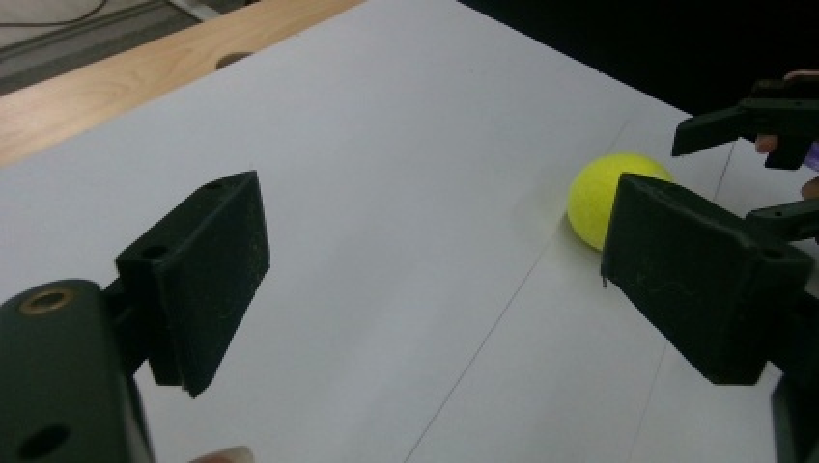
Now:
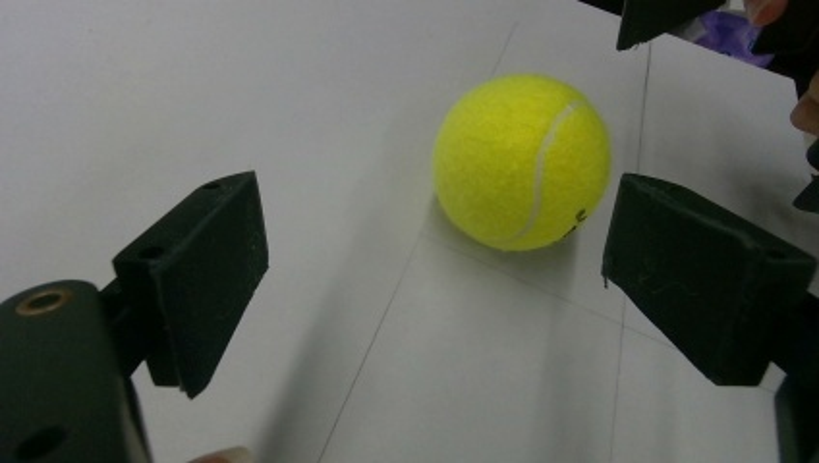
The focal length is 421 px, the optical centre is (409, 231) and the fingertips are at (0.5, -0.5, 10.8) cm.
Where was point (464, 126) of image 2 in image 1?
[594, 175]
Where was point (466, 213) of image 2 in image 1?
[587, 222]
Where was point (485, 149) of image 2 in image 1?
[604, 188]
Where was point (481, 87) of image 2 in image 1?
[606, 157]
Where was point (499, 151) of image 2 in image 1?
[613, 189]
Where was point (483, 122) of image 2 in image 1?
[606, 174]
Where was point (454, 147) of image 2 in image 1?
[586, 186]
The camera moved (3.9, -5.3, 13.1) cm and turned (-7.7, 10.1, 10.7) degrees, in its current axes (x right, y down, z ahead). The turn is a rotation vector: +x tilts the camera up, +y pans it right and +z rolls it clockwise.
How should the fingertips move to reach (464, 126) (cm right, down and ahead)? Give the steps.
In image 1: (594, 175)
Lens distortion: small
Corrected for the turn = (594, 175) rotated by (7.7, -10.1, -10.7) degrees = (498, 95)
Shift in x = 498 - 464 = 34 px
Pixels from centre = 498 - 409 = 89 px
Depth = (focal length × move right - pixels from centre × move ahead) / shift = (421 × 3.9 - 89 × 13.1) / 34 = (1641.9 - 1165.9) / 34 = 476 / 34 = 14.0 cm
Right of the camera = (x - centre x) × depth / focal length = (464 - 409) × 14.0 / 421 = 1.8 cm
Down from the camera = (y - centre y) × depth / focal length = (126 - 231) × 14.0 / 421 = -3.5 cm
From the fingertips = (right, down, depth) - fingertips = (1.8, -3.5, 14.0) - (0.5, -0.5, 10.8) = (1.3, -3.0, 3.2) cm
Is that point where the fingertips would close? no
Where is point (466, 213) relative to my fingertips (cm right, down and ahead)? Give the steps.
In image 1: (587, 222)
Lens distortion: small
Corrected for the turn = (587, 222) rotated by (7.7, -10.1, -10.7) degrees = (498, 142)
Shift in y = 142 - 213 = -71 px
Pixels from centre = 142 - 231 = -89 px
Depth = (focal length × move down - pixels from centre × move ahead) / shift = (421 × (-5.3) - (-89) × 13.1) / (-71) = (-2231.3 - (-1165.9)) / (-71) = -1065.4 / (-71) = 15.0 cm
Right of the camera = (x - centre x) × depth / focal length = (466 - 409) × 15.0 / 421 = 2.0 cm
Down from the camera = (y - centre y) × depth / focal length = (213 - 231) × 15.0 / 421 = -0.6 cm
From the fingertips = (right, down, depth) - fingertips = (2.0, -0.6, 15.0) - (0.5, -0.5, 10.8) = (1.5, -0.1, 4.2) cm
Is that point where the fingertips would close? no
